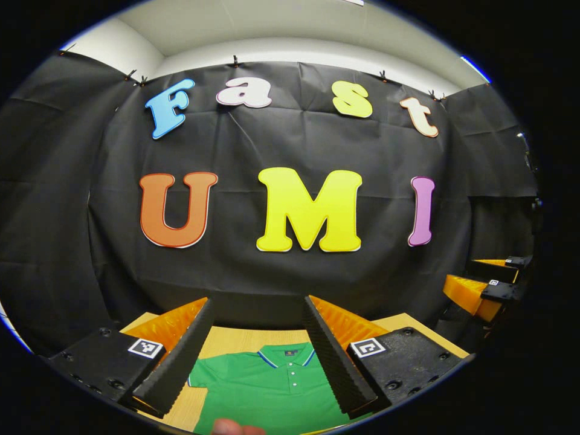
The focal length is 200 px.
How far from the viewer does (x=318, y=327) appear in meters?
0.10

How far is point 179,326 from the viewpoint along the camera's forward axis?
0.08 metres

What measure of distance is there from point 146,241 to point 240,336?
496 mm

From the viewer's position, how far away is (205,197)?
0.58 meters

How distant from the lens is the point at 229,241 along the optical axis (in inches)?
22.70

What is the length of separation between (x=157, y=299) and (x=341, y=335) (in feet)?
2.38

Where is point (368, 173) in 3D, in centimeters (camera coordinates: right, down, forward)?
(27.6, -17.3, 61.9)

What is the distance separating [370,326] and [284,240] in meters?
0.50

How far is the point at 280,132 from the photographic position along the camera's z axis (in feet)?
2.02

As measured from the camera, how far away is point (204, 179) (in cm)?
58.8

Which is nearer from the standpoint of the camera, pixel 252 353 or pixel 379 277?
pixel 252 353

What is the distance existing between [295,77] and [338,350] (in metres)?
0.98

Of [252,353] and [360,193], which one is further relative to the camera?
[360,193]

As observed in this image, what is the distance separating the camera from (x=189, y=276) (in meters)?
0.55

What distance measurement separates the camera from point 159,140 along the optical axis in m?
0.57

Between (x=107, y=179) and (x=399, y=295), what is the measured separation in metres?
1.24

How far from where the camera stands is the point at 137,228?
528 mm

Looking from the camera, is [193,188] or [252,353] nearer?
[252,353]

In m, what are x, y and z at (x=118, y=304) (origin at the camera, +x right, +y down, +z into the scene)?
(-0.692, 0.419, 0.480)

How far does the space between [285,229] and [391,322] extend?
22.82 inches

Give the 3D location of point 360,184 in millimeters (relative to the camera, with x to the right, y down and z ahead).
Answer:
(240, -124, 610)
